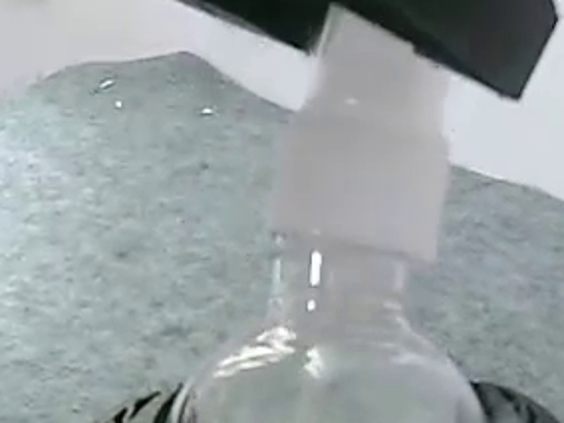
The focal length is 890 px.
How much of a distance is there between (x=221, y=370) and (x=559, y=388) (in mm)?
284

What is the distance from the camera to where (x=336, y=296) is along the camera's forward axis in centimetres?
10.8

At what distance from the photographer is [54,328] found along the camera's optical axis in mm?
398

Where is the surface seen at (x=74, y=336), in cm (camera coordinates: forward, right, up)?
(39.4, -8.9, -5.4)

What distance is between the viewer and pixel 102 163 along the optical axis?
21.16 inches

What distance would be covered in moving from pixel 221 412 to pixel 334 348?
1.6cm

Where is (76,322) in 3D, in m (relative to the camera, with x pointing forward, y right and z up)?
(0.403, -0.090, -0.049)

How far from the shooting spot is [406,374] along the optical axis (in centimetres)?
10.7

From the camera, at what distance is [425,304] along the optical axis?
16.51 inches

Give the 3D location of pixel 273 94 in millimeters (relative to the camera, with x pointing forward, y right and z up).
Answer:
(661, -6, 86)

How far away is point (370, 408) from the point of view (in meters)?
0.11

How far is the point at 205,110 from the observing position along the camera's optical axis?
613 millimetres

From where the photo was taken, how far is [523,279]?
1.415ft

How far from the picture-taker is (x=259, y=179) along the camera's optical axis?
0.52m

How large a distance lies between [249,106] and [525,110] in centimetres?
19.7
